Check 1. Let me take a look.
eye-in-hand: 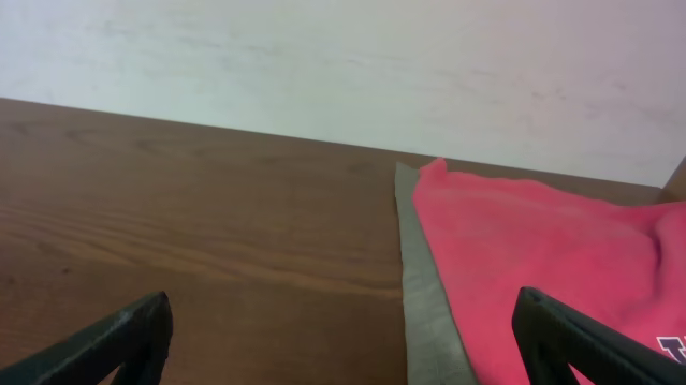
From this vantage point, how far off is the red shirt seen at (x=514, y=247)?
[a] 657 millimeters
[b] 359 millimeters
b
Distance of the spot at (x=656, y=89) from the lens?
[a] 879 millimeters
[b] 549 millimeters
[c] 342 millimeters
b
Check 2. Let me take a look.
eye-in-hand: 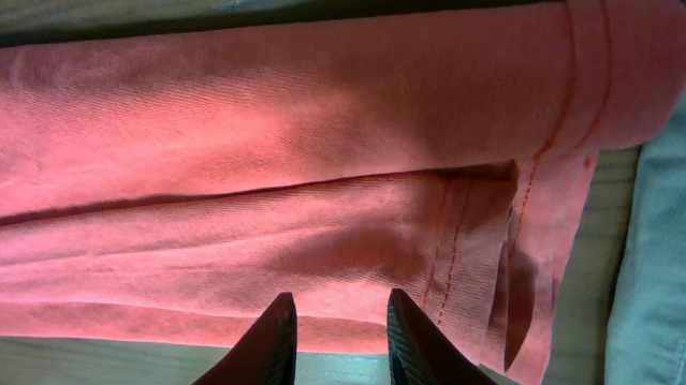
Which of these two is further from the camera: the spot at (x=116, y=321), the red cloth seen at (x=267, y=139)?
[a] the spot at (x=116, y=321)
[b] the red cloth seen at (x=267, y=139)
a
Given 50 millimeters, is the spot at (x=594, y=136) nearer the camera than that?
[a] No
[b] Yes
a
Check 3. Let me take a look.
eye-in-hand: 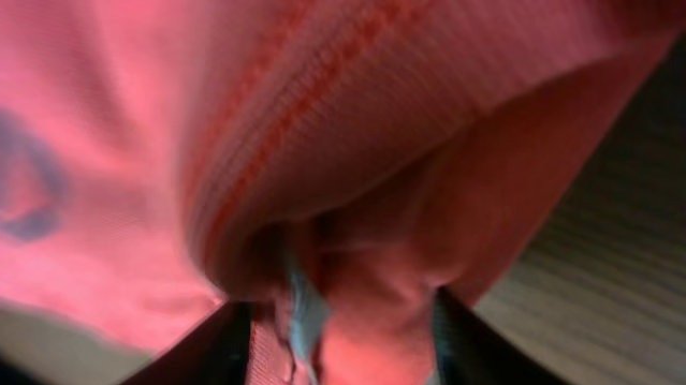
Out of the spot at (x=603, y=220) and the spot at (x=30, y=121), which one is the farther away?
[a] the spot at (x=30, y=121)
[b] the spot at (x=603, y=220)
a
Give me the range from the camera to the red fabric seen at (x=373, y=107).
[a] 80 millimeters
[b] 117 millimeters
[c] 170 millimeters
a
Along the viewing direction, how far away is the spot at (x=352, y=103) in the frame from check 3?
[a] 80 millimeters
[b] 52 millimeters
a
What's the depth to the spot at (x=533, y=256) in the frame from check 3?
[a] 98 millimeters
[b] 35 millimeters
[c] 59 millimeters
a
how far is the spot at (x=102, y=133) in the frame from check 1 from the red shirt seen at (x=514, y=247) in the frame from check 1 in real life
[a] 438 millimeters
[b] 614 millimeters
b
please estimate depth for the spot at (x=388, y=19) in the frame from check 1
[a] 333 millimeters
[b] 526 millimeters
b
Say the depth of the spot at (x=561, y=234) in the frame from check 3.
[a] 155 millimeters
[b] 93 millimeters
b
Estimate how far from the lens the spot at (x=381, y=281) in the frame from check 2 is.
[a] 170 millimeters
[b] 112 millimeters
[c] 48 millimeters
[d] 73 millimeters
b
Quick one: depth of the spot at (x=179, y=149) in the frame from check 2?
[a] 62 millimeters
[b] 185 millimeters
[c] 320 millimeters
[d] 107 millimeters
d
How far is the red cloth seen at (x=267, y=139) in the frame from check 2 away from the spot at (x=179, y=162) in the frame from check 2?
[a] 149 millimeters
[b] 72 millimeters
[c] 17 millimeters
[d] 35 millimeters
d
